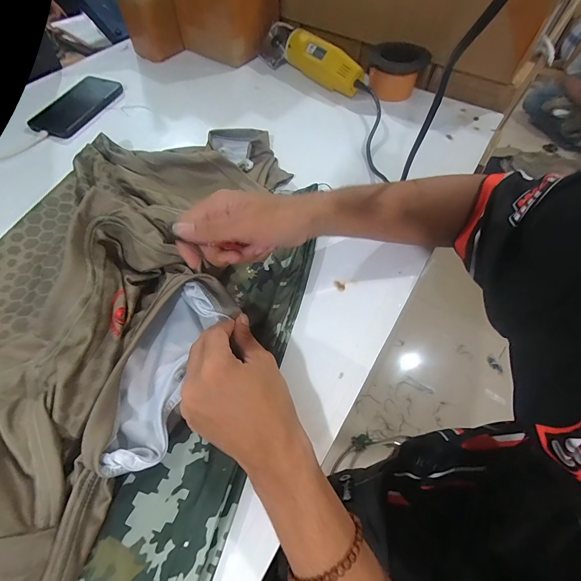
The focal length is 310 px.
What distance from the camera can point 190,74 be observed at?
2.062ft

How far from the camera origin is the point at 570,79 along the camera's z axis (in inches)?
66.15

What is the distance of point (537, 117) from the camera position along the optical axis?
1778 mm

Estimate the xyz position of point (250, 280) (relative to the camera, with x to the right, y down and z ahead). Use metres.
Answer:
(-0.047, -0.011, 0.372)

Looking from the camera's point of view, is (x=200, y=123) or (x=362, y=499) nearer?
(x=362, y=499)

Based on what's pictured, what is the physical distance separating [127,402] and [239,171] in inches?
12.48

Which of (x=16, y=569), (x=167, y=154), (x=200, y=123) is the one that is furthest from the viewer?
(x=200, y=123)

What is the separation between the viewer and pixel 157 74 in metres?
0.632

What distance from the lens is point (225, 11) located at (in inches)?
23.75

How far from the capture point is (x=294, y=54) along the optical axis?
0.612 m

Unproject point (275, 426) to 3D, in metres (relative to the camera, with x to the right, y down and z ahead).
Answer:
(-0.011, 0.101, 0.232)

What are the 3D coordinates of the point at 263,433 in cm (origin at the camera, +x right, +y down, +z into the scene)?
(-2.0, 10.5, 23.0)

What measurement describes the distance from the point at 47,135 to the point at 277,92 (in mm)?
407

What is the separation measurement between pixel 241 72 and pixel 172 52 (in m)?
0.185

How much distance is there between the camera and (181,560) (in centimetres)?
23.3

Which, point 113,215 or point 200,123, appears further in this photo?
point 200,123

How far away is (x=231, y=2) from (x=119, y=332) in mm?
647

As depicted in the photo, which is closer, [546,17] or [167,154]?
[167,154]

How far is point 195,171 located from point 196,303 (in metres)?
0.214

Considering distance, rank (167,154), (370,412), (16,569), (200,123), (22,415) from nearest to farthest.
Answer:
(16,569) < (22,415) < (167,154) < (200,123) < (370,412)

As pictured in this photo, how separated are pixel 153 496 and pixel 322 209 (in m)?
0.291

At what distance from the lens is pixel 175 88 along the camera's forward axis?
60.2 centimetres

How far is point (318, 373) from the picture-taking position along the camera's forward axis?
0.317 m
